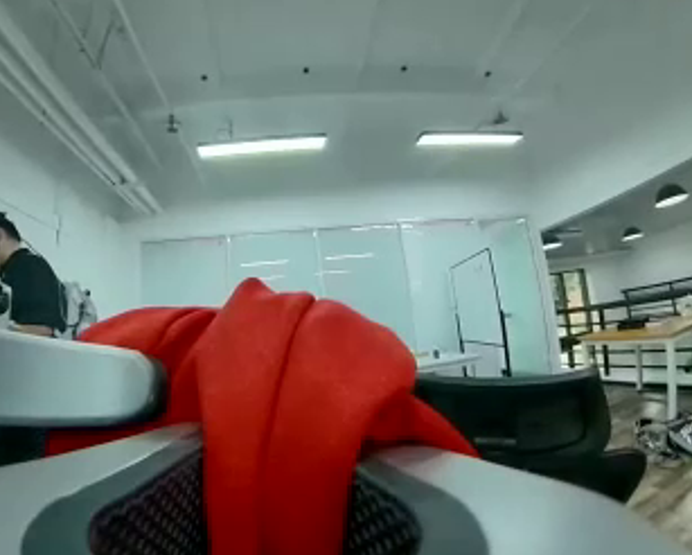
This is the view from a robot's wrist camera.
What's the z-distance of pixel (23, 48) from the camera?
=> 110.7 centimetres
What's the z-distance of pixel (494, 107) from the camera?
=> 401.1 centimetres
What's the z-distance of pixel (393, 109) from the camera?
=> 384.6 centimetres
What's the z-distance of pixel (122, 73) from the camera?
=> 248.4 centimetres
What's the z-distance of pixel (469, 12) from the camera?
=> 278.4 centimetres
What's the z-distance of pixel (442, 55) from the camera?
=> 333.5 centimetres
